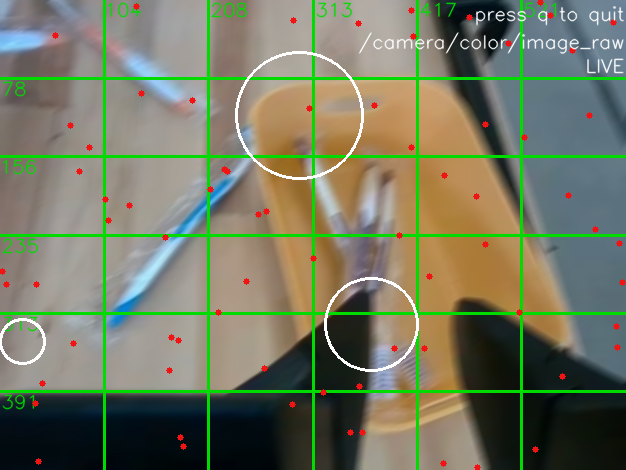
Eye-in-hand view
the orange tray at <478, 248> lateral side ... right
